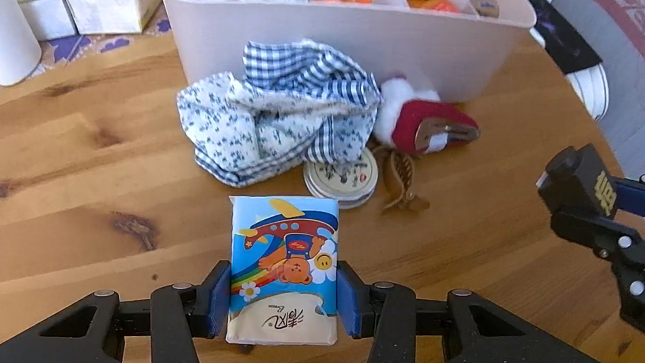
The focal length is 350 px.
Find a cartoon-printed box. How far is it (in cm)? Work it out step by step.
Location: (283, 238)
Endpoints: (281, 344), (283, 197)
Size in the image = sqrt((283 - 281)^2 + (344 - 197)^2) = 147 px
Real size ≈ 5.8 cm
Distance from the camera = focal length * real size / size in the image = 350 * 5.8 / 147 = 13.8 cm
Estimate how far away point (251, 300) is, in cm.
13.0
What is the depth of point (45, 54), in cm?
33.8
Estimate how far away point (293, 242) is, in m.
0.136
